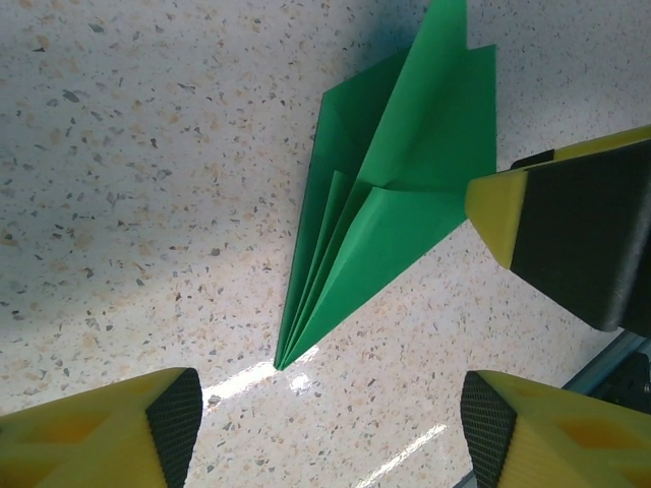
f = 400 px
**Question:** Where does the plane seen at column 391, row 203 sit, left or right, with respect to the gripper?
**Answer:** right

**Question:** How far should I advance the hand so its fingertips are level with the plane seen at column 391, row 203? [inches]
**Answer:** 4.5 inches

